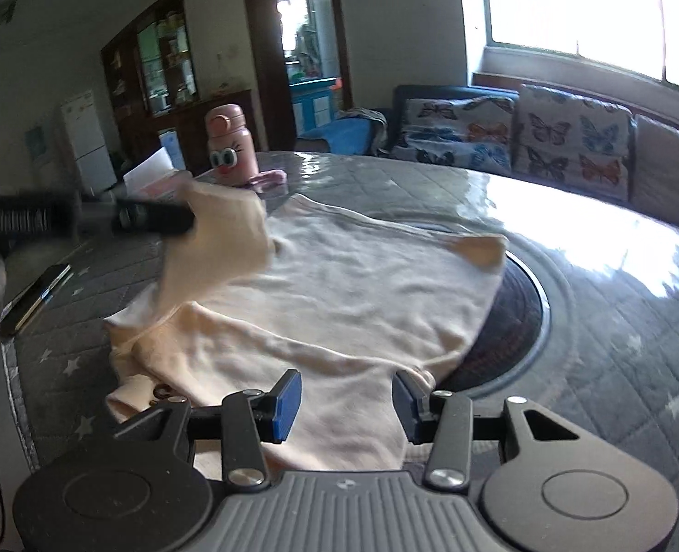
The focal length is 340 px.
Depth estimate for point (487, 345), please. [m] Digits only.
0.238
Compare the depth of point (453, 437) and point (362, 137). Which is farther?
point (362, 137)
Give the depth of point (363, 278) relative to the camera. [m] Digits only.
0.317
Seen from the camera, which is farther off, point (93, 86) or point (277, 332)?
point (93, 86)
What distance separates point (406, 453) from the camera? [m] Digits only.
0.171
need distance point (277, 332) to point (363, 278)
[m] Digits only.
0.097
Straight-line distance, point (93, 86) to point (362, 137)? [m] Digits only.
4.210
